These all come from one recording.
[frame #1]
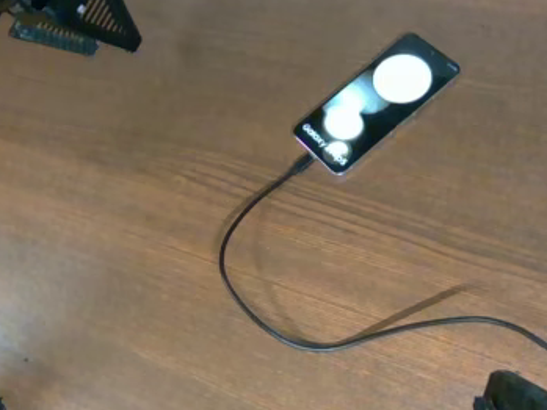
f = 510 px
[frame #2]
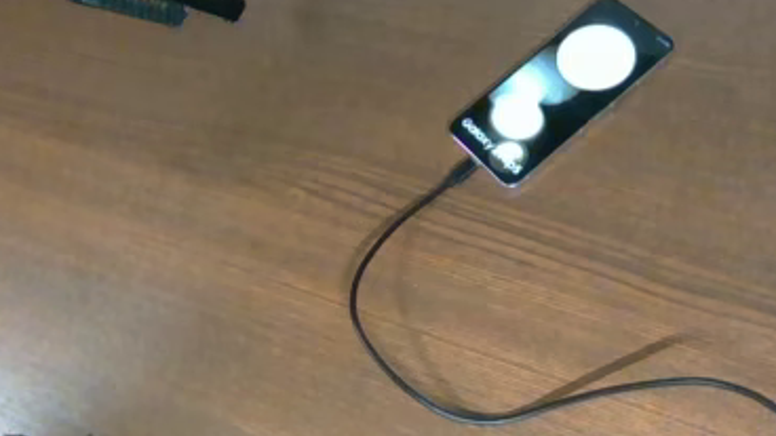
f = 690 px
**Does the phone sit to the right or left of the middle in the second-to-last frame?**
Right.

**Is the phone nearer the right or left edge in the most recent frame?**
Right.

